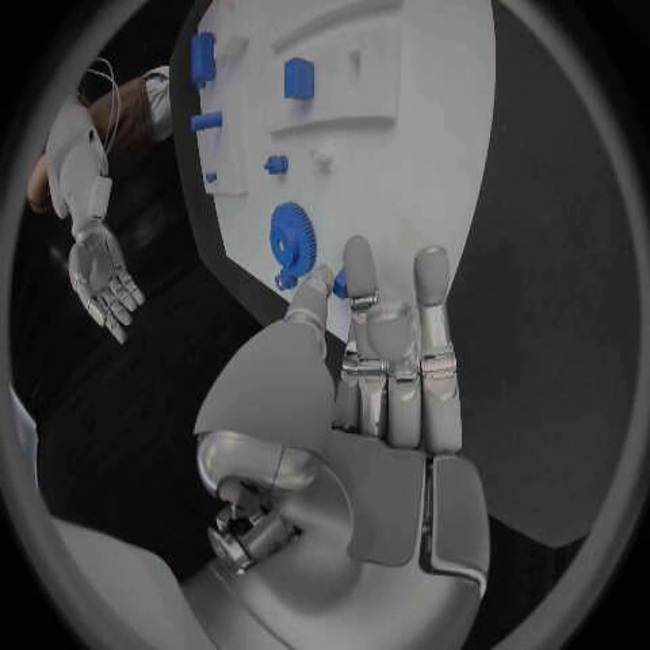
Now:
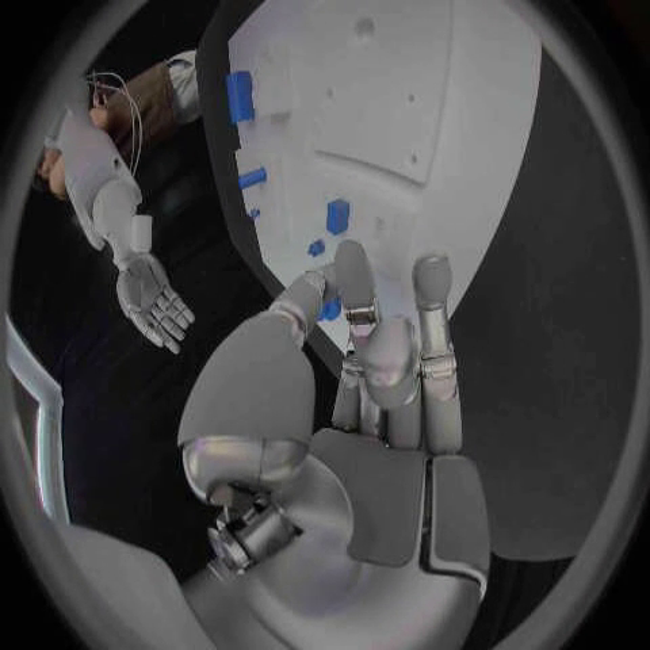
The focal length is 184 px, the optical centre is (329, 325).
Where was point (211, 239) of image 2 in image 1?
[186, 271]
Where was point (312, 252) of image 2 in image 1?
[269, 172]
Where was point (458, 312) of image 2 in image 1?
[485, 153]
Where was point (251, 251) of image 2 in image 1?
[217, 256]
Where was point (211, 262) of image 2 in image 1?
[185, 293]
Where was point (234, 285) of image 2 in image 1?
[208, 313]
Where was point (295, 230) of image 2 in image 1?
[254, 176]
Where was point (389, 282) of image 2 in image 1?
[377, 154]
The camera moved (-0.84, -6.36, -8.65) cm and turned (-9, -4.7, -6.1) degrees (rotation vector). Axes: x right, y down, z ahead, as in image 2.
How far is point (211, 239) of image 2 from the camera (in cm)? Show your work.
Same point in image 1: (186, 271)
Lens distortion: too large to triangulate
Depth ≈ 113.2 cm
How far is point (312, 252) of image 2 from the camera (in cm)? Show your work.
Same point in image 1: (269, 172)
Lens distortion: too large to triangulate
Depth ≈ 20.5 cm
